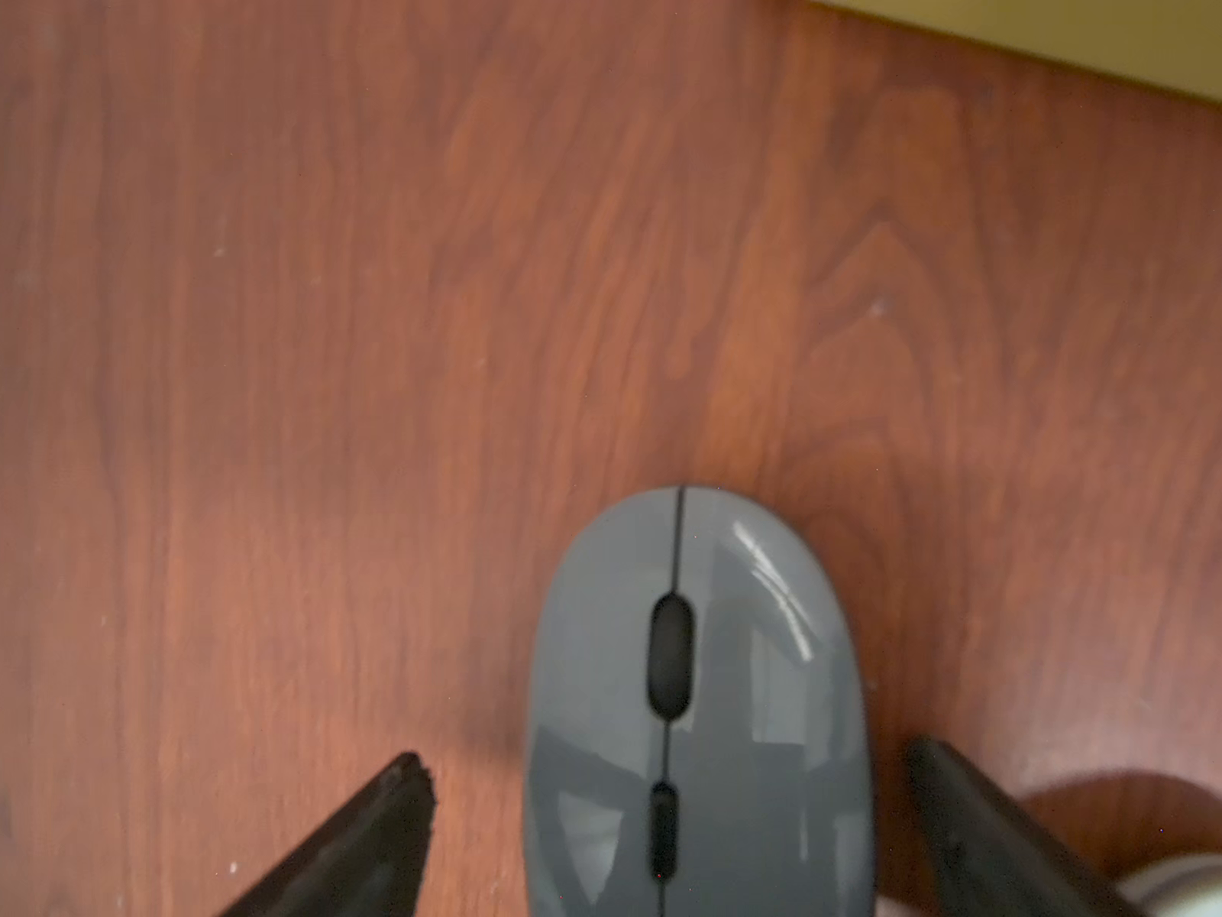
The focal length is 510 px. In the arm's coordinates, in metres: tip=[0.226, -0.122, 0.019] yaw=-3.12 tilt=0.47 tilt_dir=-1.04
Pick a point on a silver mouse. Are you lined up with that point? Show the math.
Silver mouse: at (757, 699)
Spot straight below the gripper: (677, 762)
Error right in the picture ≈ 0.014 m
Error up in the picture ≈ 0.015 m
Picture right, in the arm's axes = (cos(yaw), sin(yaw)) = (cos(-3.12), sin(-3.12)) = (-1.000, -0.022)
Picture up, in the arm's axes = (-sin(yaw), cos(yaw)) = (0.022, -1.000)
Move = error right · picture right + error up · picture up = 0.014 · (-1.000, -0.022) + 0.015 · (0.022, -1.000) = (-0.014, -0.015) m
Goal = tip + move = (0.226, -0.122) + (-0.014, -0.015) = (0.212, -0.137) m
Distance to move = √((-0.014)² + (-0.015)²) = 0.021 m
Lined up (within 0.02 m)? 0.021 ≥ 0.02, so no
